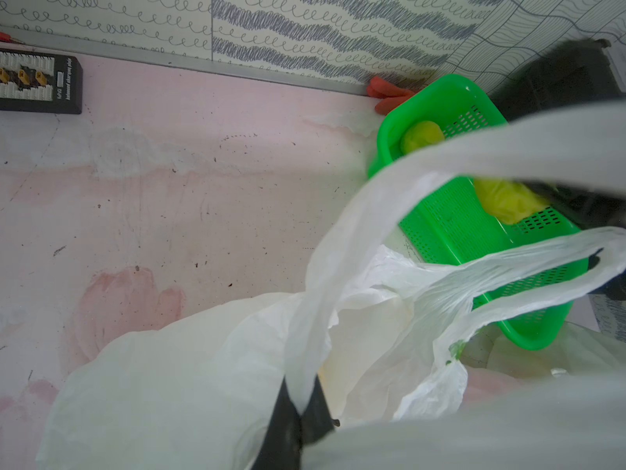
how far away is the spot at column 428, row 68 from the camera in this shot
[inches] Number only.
20.0

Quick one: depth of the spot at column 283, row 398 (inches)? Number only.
3.0

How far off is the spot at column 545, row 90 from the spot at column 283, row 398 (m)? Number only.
0.684

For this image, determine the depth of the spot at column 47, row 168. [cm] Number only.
29.9

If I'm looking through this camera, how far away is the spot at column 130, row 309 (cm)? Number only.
30.0

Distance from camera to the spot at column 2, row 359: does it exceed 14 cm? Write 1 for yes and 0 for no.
1

